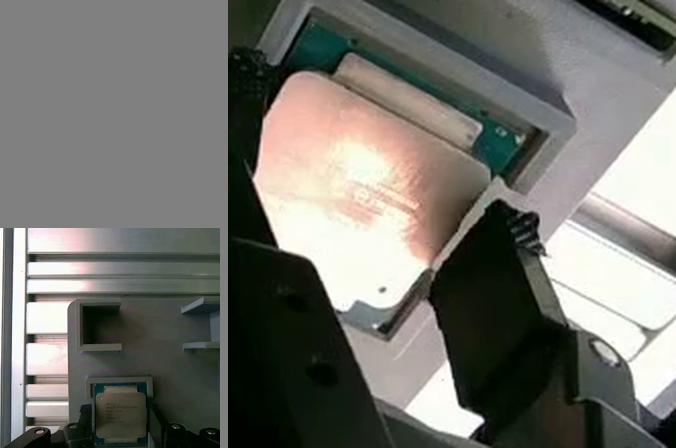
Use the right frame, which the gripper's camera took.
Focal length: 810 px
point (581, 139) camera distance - 166 mm
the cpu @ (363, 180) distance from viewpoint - 147 mm
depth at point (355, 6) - 135 mm
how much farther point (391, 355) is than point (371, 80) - 33 mm
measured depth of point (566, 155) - 168 mm
